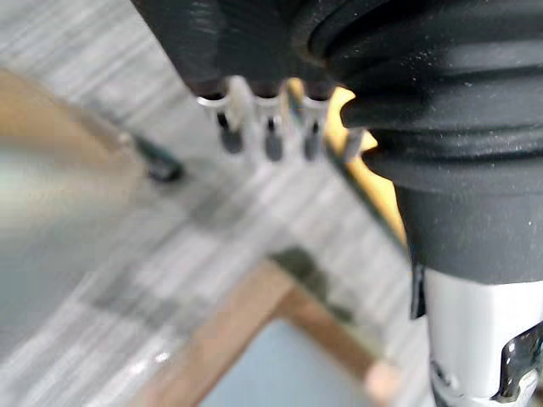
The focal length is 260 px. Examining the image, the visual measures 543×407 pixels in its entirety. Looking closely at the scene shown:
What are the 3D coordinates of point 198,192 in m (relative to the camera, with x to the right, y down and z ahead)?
(-0.185, -0.044, 0.598)

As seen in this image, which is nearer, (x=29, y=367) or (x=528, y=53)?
(x=528, y=53)

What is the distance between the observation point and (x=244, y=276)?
0.603m

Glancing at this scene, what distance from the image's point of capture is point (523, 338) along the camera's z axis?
3.33 inches

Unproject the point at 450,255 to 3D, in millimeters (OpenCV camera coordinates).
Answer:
(52, 13, 77)

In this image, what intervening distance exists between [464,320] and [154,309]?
2.091ft

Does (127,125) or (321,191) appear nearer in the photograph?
(127,125)

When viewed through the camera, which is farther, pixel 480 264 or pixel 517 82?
pixel 480 264

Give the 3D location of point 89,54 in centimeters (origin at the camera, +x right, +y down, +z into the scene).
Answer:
(-35.6, -29.7, 48.4)

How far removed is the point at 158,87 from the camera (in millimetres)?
536

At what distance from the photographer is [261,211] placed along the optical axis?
2.190 feet

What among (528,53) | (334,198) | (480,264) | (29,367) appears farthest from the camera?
(334,198)

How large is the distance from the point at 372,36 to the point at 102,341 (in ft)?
2.334

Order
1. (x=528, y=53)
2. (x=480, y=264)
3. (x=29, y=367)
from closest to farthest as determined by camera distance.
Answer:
(x=528, y=53) → (x=480, y=264) → (x=29, y=367)

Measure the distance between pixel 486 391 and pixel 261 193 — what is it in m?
0.590

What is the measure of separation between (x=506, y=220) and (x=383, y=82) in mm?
46

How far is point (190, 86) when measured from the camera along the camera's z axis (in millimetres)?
116

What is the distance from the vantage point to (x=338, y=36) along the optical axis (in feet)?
0.207

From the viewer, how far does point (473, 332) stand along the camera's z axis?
8.8cm

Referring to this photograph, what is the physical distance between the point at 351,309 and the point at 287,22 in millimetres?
887

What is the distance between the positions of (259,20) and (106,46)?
59.0 centimetres

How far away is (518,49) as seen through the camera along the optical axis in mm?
45

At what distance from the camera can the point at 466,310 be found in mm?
85
